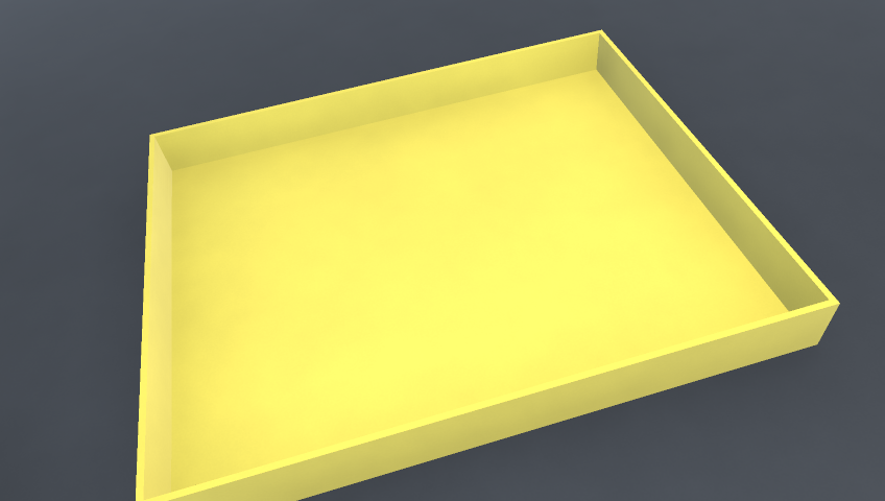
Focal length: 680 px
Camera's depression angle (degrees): 47 deg
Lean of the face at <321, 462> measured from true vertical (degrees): 0 deg
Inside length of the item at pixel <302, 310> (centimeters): 24.4 cm
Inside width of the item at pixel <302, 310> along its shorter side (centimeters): 19.8 cm
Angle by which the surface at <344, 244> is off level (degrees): 0 deg
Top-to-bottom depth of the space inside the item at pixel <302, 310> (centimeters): 2.3 cm
